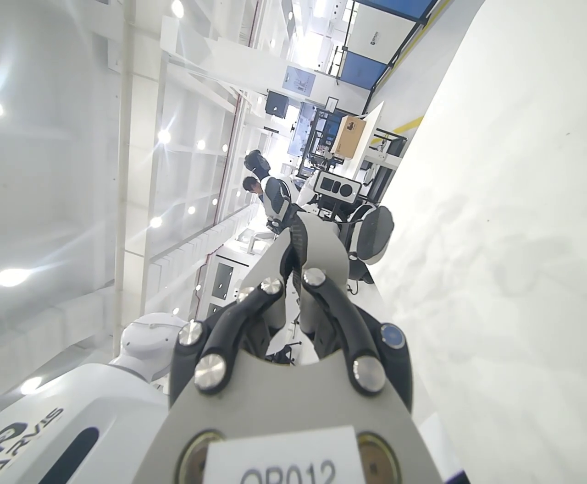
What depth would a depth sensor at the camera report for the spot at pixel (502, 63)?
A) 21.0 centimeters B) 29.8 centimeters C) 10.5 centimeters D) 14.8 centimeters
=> B)
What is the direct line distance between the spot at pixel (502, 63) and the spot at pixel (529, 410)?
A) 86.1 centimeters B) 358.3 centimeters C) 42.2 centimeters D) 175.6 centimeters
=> C)
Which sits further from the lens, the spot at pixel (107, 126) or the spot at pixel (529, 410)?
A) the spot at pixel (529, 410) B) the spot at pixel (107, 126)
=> B)
